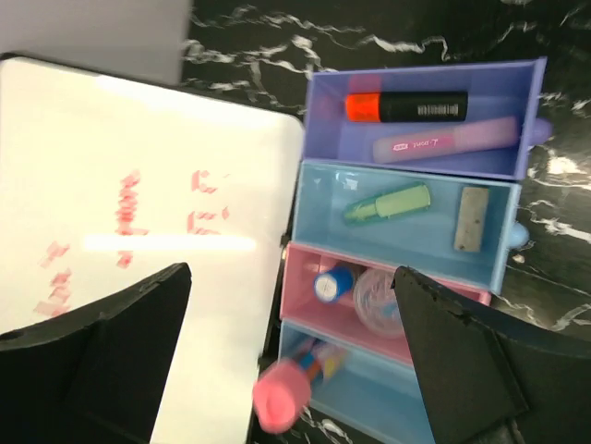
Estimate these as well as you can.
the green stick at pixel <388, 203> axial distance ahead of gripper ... 15.2 centimeters
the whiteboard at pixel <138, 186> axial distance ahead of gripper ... 18.0 centimeters
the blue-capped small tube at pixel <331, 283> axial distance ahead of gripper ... 8.4 centimeters
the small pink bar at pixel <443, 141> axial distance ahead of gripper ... 16.7 centimeters
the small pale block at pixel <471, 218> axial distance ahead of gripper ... 12.0 centimeters
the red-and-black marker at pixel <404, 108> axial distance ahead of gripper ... 20.1 centimeters
